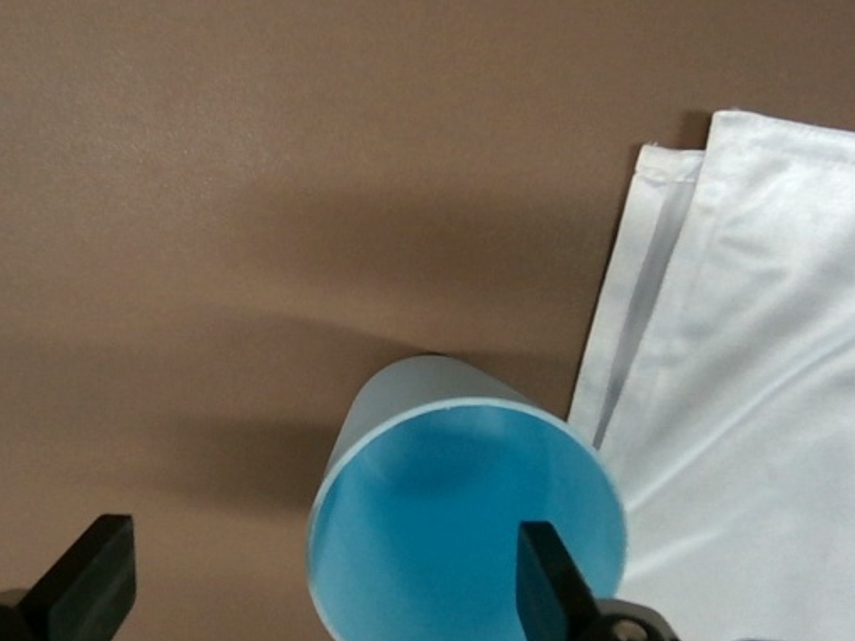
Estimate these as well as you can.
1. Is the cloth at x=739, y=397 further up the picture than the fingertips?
yes
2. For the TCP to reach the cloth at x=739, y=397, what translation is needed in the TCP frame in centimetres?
14.3 right; 2.2 up; 7.1 forward
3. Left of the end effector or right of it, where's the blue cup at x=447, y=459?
right
